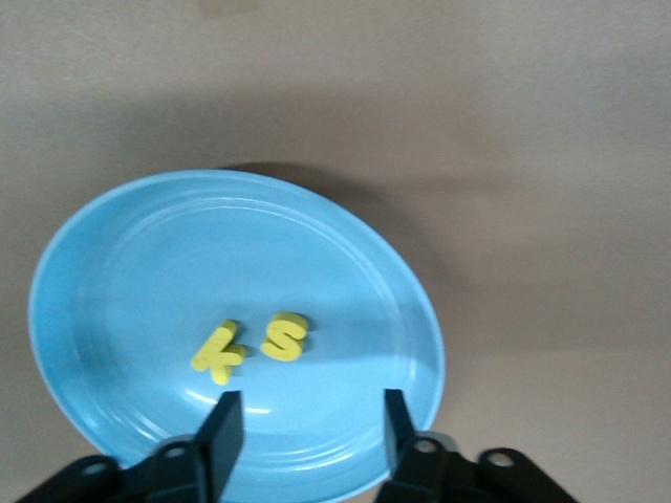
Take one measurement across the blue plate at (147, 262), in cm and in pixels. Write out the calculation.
True size: about 19.0 cm
Edges: (38, 266), (438, 405)
Apparent size = sqrt((438 - 38)^2 + (405 - 266)^2) = 423 px
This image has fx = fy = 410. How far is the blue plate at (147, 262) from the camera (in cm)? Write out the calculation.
Distance from the camera = focal length * true size / apparent size = 410 * 19.0 / 423 = 18.4 cm
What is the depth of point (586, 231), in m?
0.18
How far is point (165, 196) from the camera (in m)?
0.17
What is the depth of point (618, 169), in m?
0.17
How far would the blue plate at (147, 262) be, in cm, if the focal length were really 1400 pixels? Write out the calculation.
Distance from the camera = focal length * true size / apparent size = 1400 * 19.0 / 423 = 62.9 cm
